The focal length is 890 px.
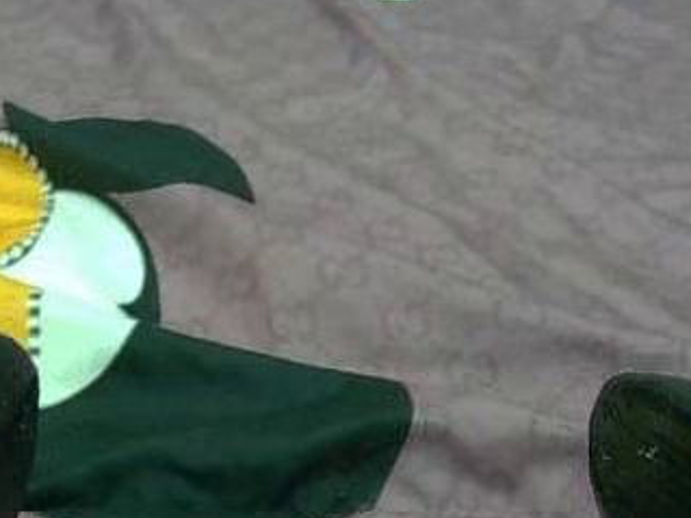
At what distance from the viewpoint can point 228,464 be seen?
217 millimetres

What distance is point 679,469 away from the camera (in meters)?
0.09

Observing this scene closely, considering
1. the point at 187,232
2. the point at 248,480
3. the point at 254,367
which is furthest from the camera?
the point at 187,232

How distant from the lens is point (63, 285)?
0.28 m

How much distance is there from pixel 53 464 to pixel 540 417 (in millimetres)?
126

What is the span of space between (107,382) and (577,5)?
1.441ft

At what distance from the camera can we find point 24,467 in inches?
3.74

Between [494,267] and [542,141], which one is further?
[542,141]

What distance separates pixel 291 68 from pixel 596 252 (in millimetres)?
179

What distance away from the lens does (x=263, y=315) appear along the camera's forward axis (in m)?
0.28

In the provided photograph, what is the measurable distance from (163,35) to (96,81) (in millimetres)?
59

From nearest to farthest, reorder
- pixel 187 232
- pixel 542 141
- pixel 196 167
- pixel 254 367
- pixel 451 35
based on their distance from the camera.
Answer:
pixel 254 367 < pixel 187 232 < pixel 196 167 < pixel 542 141 < pixel 451 35

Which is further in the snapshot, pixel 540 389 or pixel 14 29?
pixel 14 29

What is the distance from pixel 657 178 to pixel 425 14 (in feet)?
0.62

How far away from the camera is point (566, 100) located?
1.528 ft

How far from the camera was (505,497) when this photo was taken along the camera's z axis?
22.7cm

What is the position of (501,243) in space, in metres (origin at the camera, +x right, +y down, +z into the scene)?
(0.059, -0.005, 0.346)

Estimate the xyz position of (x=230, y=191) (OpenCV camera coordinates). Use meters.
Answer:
(-0.045, -0.026, 0.348)

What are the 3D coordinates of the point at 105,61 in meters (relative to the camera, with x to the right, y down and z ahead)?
(-0.115, -0.094, 0.423)

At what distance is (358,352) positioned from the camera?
27.7cm

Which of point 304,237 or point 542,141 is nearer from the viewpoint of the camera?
point 304,237

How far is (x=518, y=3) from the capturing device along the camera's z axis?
57.2 centimetres

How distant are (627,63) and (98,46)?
0.943 ft
